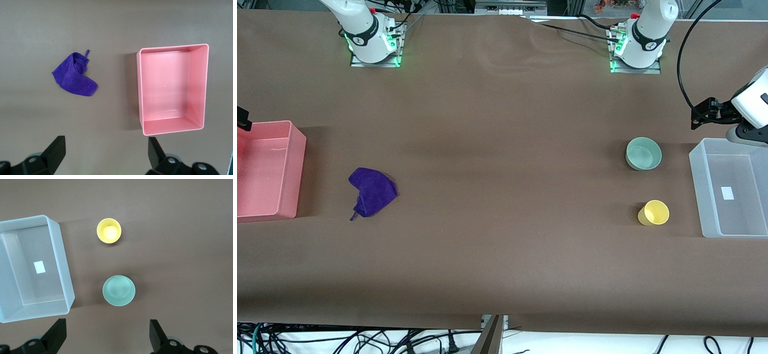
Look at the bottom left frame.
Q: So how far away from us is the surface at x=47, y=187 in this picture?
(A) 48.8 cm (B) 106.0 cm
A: A
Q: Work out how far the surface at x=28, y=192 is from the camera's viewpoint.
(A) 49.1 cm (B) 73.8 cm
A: A
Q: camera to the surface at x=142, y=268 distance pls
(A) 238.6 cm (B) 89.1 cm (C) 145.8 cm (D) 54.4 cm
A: D
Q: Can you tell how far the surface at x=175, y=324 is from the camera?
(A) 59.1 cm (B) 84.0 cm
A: A
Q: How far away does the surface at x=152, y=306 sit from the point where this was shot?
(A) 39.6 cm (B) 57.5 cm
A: B
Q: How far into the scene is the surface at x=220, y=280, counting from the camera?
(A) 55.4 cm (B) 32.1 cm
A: A
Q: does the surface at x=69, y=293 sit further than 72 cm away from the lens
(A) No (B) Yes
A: A
